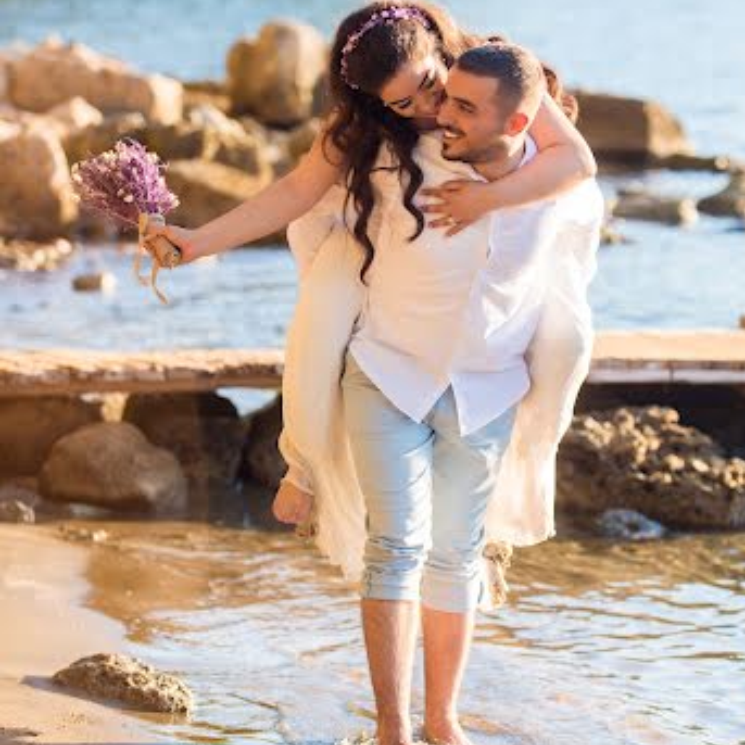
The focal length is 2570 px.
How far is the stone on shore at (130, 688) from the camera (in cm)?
559.8
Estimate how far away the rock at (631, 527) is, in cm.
800.0
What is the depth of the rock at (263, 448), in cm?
859.4
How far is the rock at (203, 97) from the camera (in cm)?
2015.6
